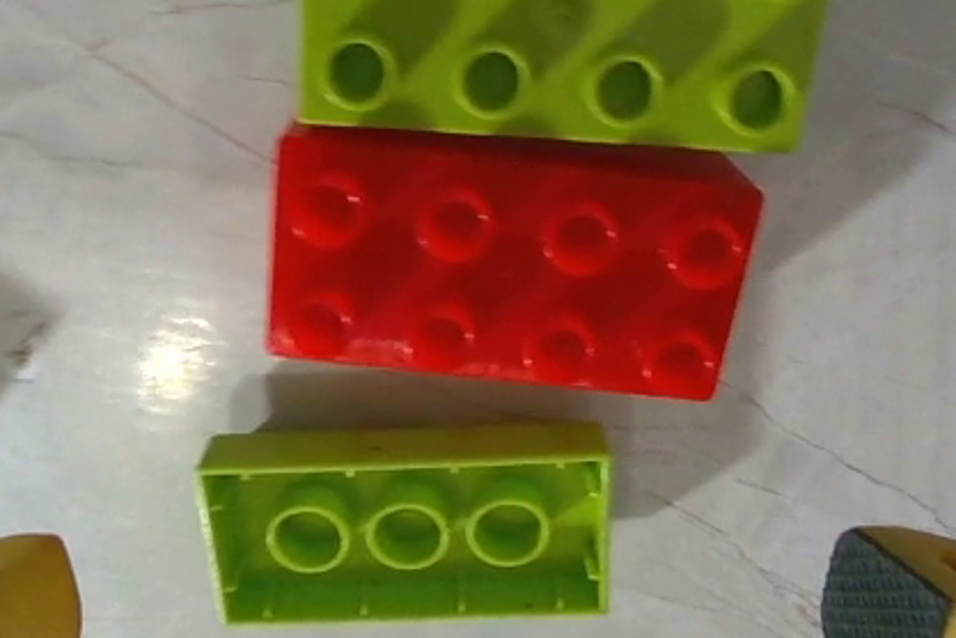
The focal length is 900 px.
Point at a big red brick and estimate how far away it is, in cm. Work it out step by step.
Position in the image: (514, 262)
Edges: (273, 234), (743, 281)
Size in the image = sqrt((743 - 273)^2 + (281 - 234)^2) = 472 px
Real size ≈ 6.2 cm
Depth = focal length * real size / size in the image = 900 * 6.2 / 472 = 11.8 cm
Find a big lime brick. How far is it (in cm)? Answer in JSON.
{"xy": [569, 28], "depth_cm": 10.7}
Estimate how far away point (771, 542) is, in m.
0.159
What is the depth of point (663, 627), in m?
0.166
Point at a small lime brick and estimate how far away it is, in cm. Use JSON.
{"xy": [404, 524], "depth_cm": 14.5}
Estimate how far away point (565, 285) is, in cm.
11.8
